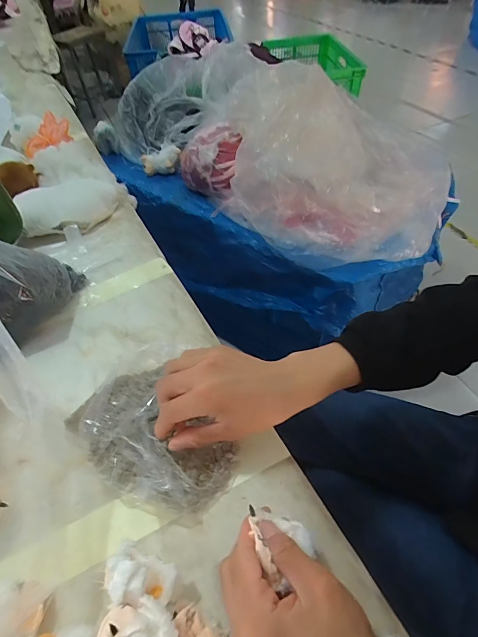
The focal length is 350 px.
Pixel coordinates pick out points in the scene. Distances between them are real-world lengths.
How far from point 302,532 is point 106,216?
57.7cm

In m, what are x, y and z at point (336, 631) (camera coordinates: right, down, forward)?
(0.060, 0.192, 0.212)

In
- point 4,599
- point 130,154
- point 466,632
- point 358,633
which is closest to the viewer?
point 358,633

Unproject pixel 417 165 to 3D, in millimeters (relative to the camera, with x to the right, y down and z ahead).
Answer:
(450, -386, 872)

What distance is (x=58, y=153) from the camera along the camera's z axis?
2.332 feet

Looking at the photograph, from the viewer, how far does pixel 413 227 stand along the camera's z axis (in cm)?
75.7

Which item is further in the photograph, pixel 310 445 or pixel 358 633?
pixel 310 445

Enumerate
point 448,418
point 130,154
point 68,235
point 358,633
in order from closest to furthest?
point 358,633
point 448,418
point 68,235
point 130,154

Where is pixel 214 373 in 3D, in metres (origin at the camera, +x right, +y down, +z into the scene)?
(-0.021, 0.047, 0.298)

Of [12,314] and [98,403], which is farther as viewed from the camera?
[12,314]

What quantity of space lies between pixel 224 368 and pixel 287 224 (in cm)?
58.5

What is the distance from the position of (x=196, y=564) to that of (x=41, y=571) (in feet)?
0.446

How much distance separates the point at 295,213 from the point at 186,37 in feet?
4.655

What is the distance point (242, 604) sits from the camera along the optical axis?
8.92 inches

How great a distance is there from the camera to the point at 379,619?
26.3 cm

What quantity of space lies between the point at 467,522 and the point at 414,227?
0.580 metres

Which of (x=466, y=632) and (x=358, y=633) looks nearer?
(x=358, y=633)

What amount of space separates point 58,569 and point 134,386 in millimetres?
172

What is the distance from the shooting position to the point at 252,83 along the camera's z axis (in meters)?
0.823

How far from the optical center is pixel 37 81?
1107mm

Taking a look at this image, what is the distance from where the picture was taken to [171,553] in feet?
0.993

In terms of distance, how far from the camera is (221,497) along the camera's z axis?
328 millimetres

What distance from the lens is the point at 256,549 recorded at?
0.252 m
